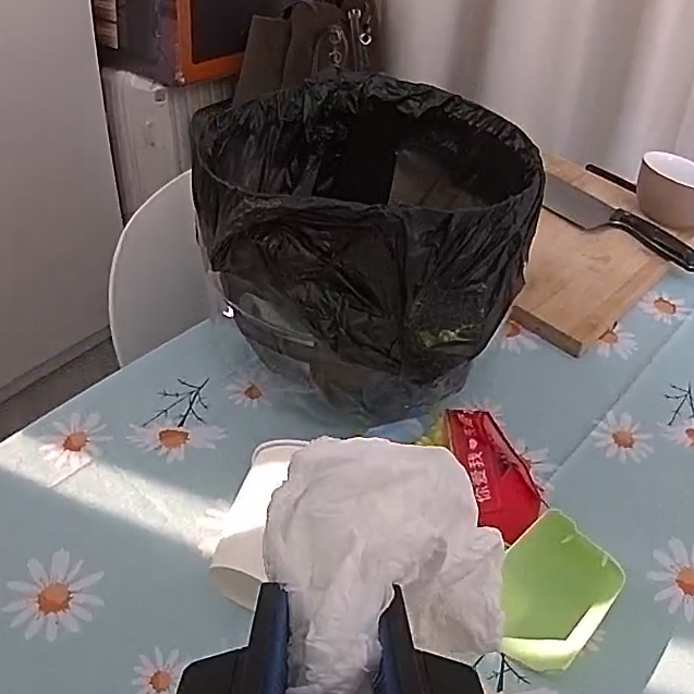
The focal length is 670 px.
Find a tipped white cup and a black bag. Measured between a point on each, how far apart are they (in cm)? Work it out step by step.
Tipped white cup: pixel (243, 533), depth ≈ 37.3 cm
Black bag: pixel (372, 255), depth ≈ 36.1 cm
Gap in the image plane ≈ 17.0 cm
Depth gap = 37.3 - 36.1 = 1.2 cm
Distance = sqrt(gap in the image plane^2 + depth gap^2) = sqrt(17.0^2 + 1.2^2) = 17.0 cm
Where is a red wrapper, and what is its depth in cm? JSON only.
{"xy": [491, 473], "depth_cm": 42.9}
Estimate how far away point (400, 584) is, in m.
0.119
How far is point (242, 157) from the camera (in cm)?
49.4
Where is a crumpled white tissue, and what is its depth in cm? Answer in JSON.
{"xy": [372, 516], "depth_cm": 12.3}
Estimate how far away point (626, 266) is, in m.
0.641
